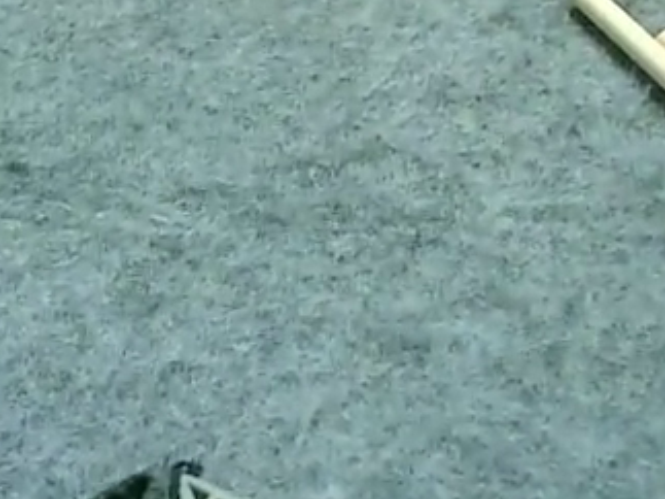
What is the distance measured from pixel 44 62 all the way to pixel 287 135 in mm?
70

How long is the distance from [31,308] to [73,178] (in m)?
0.035

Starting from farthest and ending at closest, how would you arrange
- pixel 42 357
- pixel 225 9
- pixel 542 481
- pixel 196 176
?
pixel 225 9
pixel 196 176
pixel 42 357
pixel 542 481

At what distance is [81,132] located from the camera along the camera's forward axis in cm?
22.5

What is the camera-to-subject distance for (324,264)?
0.199 metres

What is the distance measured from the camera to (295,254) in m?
0.201

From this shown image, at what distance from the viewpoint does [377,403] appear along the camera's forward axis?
0.182 meters

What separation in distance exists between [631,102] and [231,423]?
111 millimetres

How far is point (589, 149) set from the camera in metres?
0.208

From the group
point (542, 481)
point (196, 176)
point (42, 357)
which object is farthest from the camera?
point (196, 176)

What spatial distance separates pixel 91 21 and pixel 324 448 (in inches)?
5.26

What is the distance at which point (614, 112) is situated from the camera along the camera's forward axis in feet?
0.699

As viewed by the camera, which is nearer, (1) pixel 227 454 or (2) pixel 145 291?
(1) pixel 227 454

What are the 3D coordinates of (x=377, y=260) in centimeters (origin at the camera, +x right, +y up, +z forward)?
(0.9, -0.2, 19.8)

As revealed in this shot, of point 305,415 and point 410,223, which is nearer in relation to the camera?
point 305,415

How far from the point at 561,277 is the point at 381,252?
0.036m

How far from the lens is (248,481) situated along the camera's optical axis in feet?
0.573

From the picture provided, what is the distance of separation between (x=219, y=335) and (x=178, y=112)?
0.062m

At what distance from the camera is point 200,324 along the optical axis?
0.194 meters

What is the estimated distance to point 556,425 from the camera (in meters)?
0.177

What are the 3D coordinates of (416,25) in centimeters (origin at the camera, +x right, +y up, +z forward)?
(1.9, 5.3, 23.2)

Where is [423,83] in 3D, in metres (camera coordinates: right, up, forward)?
(0.020, 0.038, 0.222)

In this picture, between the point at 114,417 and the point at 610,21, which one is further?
the point at 610,21
